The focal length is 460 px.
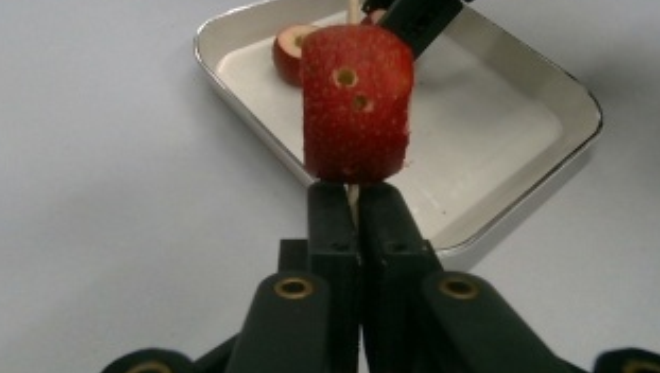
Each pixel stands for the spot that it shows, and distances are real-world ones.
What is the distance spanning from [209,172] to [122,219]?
0.122 feet

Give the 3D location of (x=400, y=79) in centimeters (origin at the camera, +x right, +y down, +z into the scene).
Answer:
(1.2, -1.8, 8.0)

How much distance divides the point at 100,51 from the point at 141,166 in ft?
0.243

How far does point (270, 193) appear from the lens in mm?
178

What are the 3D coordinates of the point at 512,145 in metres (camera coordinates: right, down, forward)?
(0.084, -0.019, 0.219)

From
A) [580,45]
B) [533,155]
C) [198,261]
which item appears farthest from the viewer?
[580,45]

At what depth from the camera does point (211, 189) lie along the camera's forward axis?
0.174 metres

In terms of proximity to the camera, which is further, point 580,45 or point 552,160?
point 580,45

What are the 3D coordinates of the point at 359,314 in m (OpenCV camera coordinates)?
(0.005, 0.022, 0.078)

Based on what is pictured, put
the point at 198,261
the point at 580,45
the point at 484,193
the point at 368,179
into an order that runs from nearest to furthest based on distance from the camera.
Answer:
the point at 368,179 → the point at 198,261 → the point at 484,193 → the point at 580,45

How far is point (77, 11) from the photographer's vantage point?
0.225 m

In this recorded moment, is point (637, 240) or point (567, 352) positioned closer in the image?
point (567, 352)

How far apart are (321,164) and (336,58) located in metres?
0.022

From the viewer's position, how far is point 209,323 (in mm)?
143

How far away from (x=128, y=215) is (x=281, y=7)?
132mm

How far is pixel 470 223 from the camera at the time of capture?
0.184 meters

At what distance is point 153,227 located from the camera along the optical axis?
160mm

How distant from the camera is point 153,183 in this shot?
0.171 m

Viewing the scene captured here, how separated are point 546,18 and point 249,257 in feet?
0.843

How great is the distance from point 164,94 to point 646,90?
0.262 metres

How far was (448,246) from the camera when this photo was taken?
175 millimetres

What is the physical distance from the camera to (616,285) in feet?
0.600

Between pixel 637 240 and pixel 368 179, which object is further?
pixel 637 240
